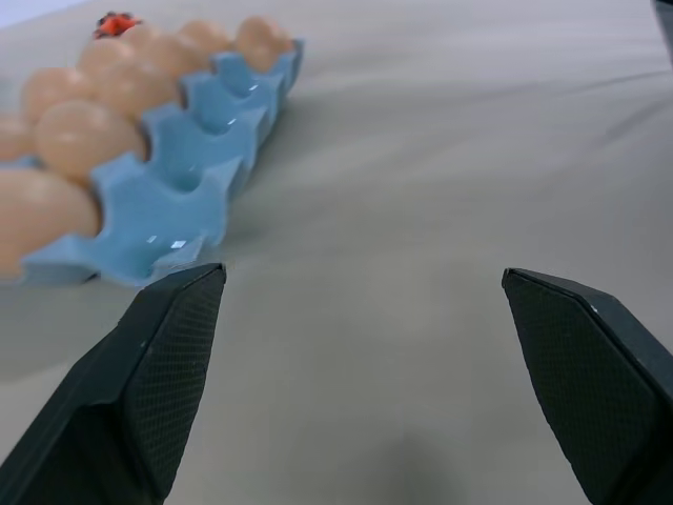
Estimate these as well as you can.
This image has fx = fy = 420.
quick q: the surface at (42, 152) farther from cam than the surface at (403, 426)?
Yes.

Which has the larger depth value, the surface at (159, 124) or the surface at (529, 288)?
The surface at (159, 124).

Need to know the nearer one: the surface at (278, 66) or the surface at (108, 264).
The surface at (108, 264).

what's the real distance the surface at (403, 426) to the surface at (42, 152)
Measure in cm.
Approx. 16.7 cm.

